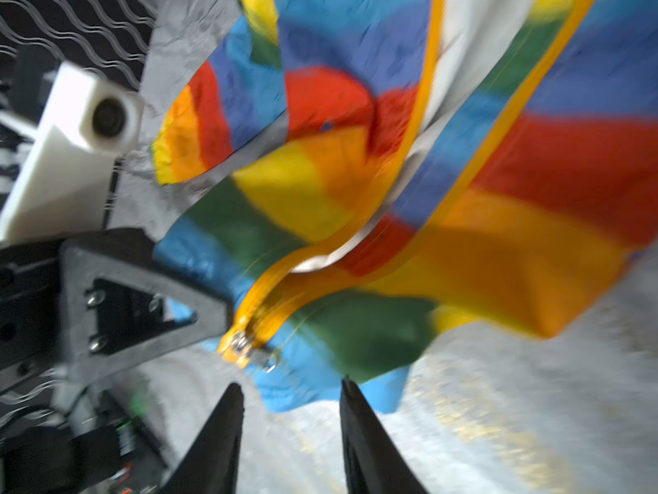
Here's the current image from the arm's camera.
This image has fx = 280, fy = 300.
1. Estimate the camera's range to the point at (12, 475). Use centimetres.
approx. 25.8 cm
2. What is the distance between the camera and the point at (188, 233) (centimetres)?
approx. 13.6 cm
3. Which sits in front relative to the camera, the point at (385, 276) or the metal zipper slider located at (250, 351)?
the metal zipper slider located at (250, 351)
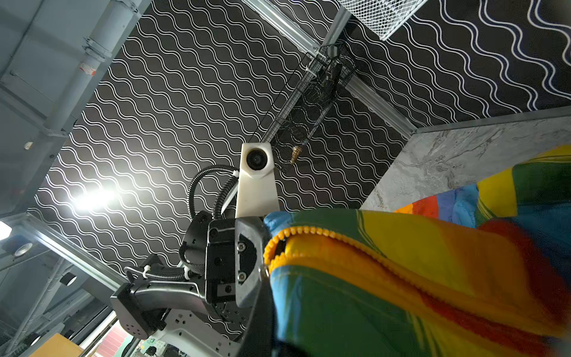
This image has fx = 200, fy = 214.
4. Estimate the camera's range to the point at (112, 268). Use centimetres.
approx. 71.7 cm
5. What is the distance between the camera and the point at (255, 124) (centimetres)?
approx. 69.6 cm
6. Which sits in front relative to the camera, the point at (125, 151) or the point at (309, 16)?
the point at (309, 16)
